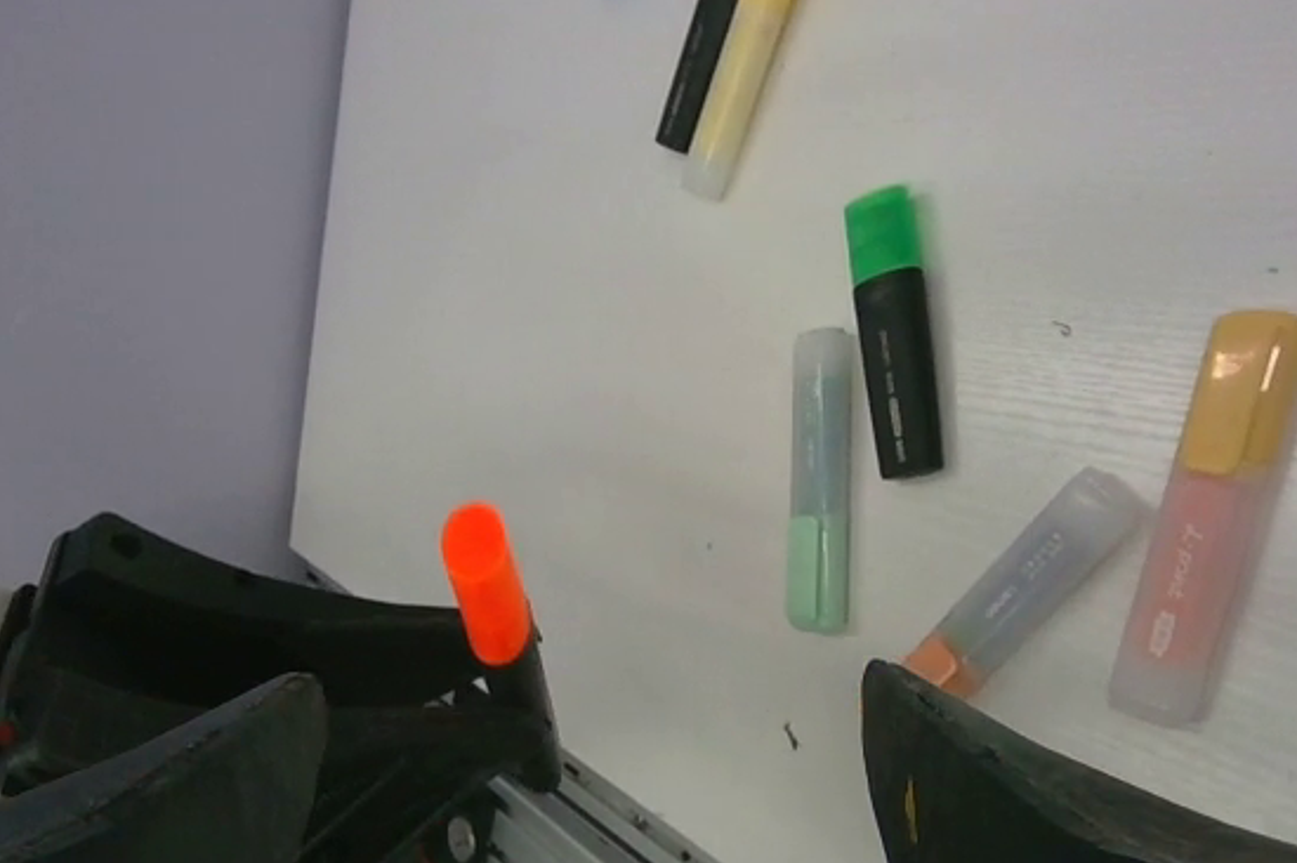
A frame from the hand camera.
* **range the mint pastel pen seen at (819, 479) to the translucent pen seen at (1031, 588):** 3.6 in
* **the mint pastel pen seen at (819, 479) real-world length:** 4.6 in
* **more distant of the amber cap seen at (1243, 385) / the mint pastel pen seen at (819, 479):** the mint pastel pen
* **the green cap seen at (878, 232) width:** 1.0 in
* **the mint pastel pen seen at (819, 479) span across:** 0.9 in
* **3D distance between the amber cap seen at (1243, 385) and the green cap seen at (878, 232):** 5.4 in
